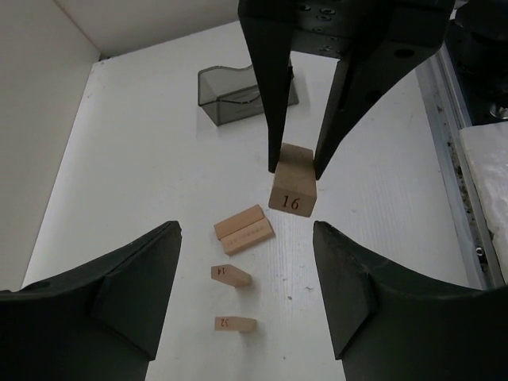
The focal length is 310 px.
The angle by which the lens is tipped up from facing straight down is 31°.
